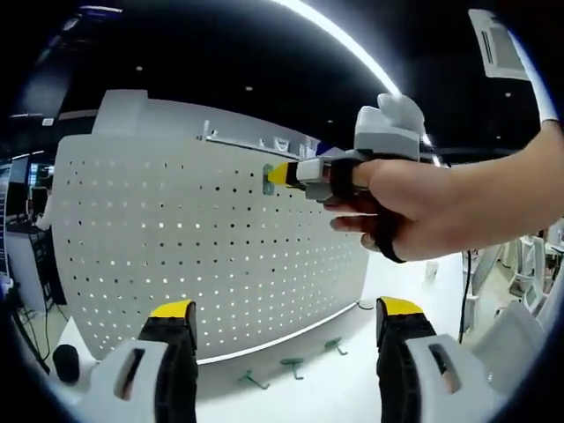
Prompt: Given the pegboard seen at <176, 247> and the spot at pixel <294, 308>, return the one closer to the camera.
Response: The pegboard seen at <176, 247>

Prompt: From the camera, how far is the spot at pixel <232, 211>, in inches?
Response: Approx. 10.3 inches

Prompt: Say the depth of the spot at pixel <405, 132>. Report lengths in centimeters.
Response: Approx. 13.3 centimeters

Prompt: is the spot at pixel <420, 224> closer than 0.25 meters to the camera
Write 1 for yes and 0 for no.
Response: 1

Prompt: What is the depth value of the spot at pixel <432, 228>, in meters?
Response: Approx. 0.101 meters

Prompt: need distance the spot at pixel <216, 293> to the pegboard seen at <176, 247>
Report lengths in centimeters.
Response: Approx. 9.4 centimeters

